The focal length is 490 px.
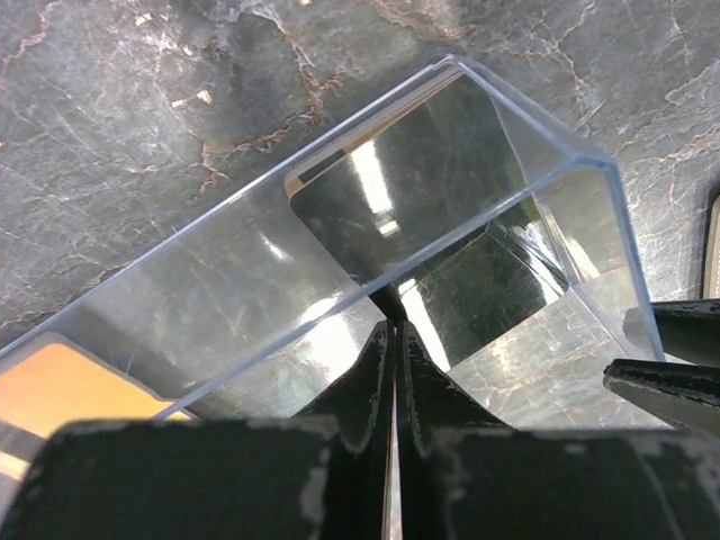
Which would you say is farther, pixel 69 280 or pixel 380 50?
pixel 69 280

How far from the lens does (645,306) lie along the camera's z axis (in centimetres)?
11.2

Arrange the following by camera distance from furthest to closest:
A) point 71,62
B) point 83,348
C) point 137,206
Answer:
1. point 83,348
2. point 137,206
3. point 71,62

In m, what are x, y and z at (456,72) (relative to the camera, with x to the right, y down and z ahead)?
(0.024, -0.049, 0.120)

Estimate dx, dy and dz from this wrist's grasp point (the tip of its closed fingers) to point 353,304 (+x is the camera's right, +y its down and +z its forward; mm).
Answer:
(-13, -8, 12)

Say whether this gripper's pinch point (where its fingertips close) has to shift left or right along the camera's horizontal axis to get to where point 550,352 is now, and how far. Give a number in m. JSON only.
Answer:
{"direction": "right", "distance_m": 0.069}

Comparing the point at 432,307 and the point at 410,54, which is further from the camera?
the point at 432,307

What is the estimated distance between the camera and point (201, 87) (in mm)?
114

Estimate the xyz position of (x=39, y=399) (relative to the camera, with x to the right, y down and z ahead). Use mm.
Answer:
(-100, 41, 161)

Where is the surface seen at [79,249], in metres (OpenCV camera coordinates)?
(-0.074, -0.005, 0.135)

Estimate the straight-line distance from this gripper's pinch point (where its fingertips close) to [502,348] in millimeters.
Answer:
63

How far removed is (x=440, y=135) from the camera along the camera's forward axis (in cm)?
12.7

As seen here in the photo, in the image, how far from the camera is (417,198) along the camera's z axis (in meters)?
0.14

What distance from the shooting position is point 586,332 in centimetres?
19.3

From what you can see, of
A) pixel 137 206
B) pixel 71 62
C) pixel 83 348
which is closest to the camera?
pixel 71 62

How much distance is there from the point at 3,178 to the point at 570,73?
5.59 inches

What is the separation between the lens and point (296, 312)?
160 mm

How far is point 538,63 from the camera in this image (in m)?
0.12

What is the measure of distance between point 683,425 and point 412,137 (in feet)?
0.31

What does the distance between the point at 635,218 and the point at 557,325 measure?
5.1 cm

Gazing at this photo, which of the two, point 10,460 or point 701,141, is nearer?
point 701,141

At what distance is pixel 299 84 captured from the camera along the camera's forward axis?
0.384ft

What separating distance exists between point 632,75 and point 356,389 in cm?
11.3

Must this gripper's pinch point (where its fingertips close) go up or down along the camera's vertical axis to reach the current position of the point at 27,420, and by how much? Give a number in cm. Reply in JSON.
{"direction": "down", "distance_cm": 2.9}

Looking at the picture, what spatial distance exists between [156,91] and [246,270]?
54 mm

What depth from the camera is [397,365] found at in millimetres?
107
